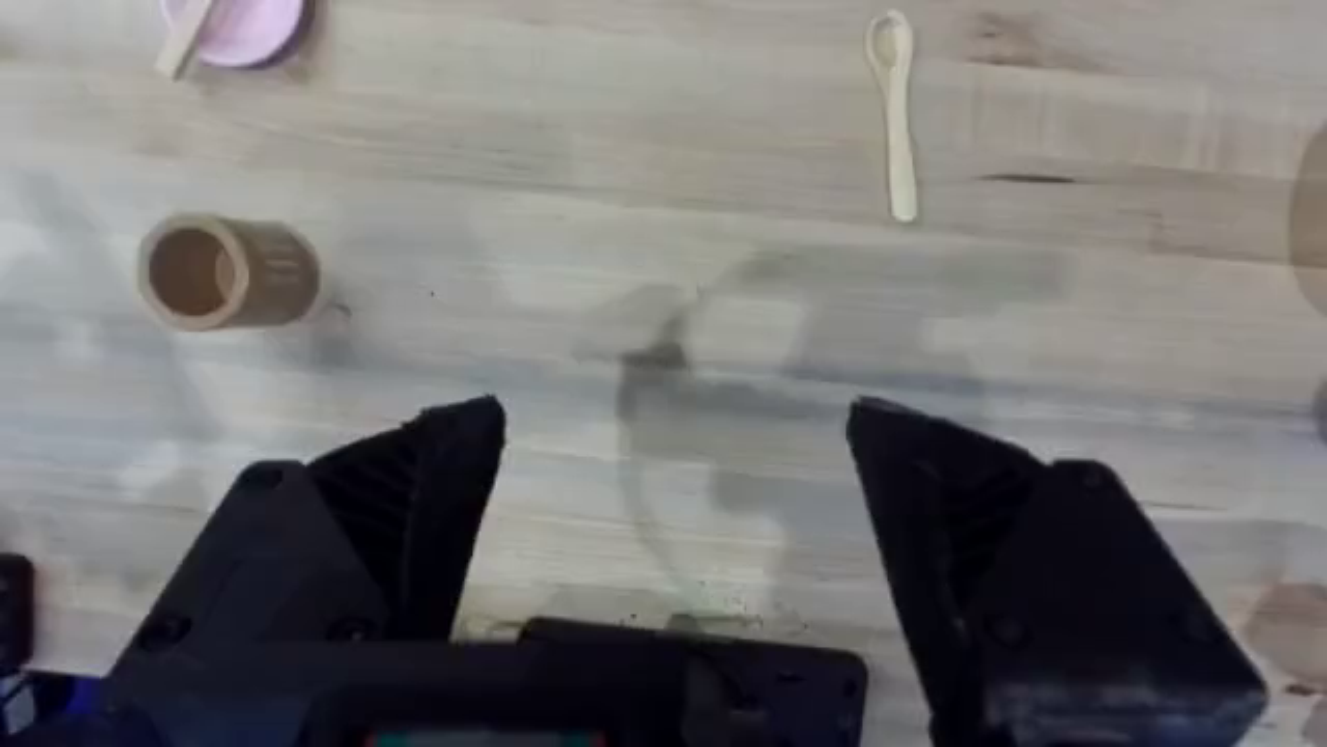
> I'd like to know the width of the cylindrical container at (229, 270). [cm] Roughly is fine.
5cm
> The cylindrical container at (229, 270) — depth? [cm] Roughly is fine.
41cm
